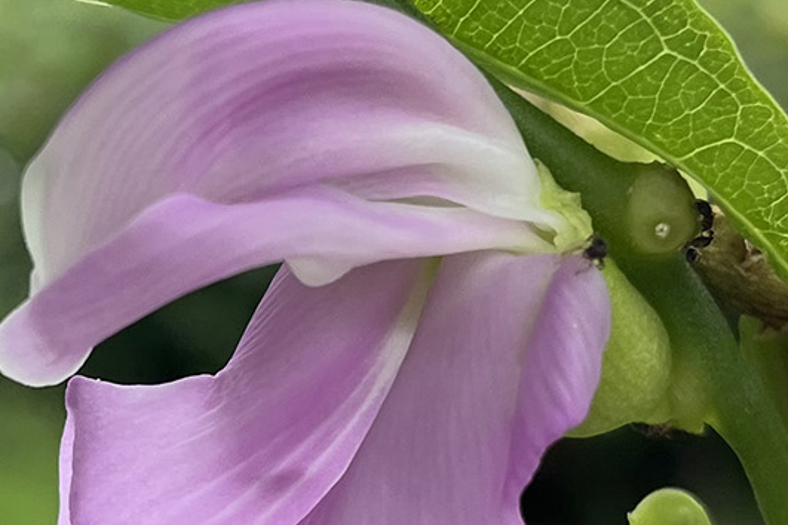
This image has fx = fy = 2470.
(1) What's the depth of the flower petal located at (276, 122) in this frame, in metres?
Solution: 0.100 metres
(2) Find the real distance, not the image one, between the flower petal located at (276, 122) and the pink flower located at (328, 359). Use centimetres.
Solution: 1.2 centimetres
